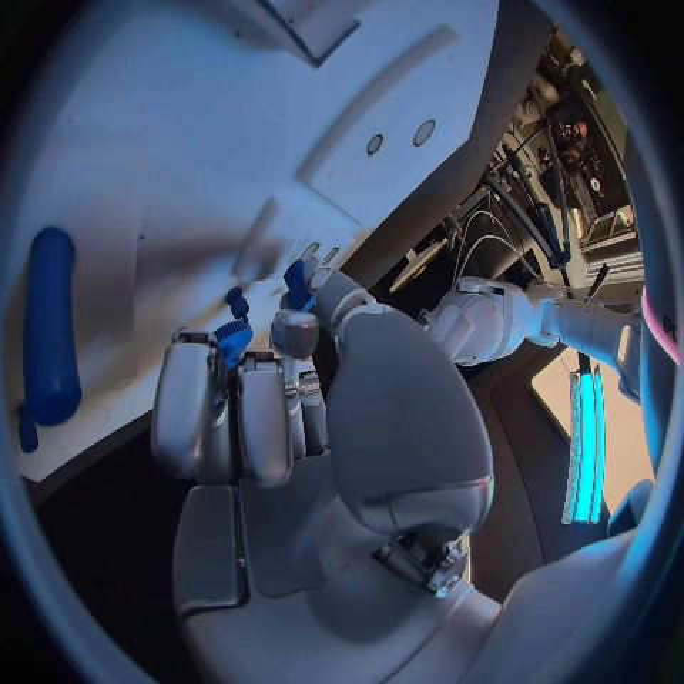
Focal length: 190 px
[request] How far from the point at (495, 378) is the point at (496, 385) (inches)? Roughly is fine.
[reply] about 6 inches
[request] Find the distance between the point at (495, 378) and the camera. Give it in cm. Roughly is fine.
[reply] about 217 centimetres
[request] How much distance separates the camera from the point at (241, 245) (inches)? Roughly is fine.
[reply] about 4 inches
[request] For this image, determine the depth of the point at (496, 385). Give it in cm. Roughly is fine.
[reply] about 205 centimetres
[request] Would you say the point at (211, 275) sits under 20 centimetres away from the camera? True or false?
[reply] true
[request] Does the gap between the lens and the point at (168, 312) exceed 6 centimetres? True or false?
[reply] true
